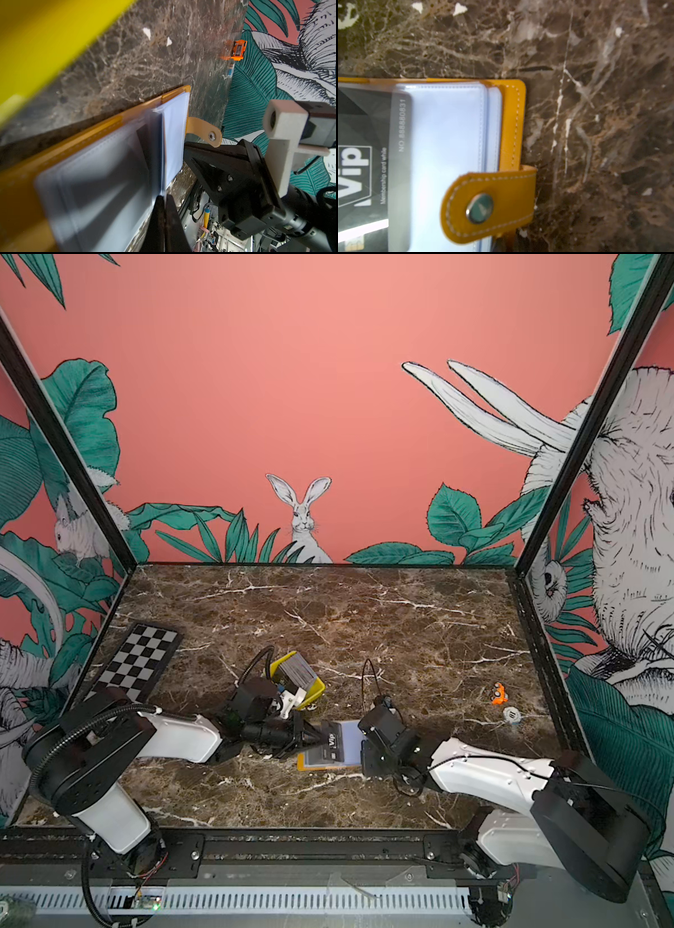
[request] How far is it, along the gripper's heading, from the fingertips to the card holder located at column 511, row 132 in cm?
[reply] The gripper's remaining advance to be level with the card holder located at column 511, row 132 is 2 cm.
[request] Please give the horizontal and the vertical move that line up the jaws with the card holder located at column 511, row 132. Measure in cm.
[reply] Before approaching the card holder located at column 511, row 132, the arm must first move 0 cm to the right and 5 cm up.
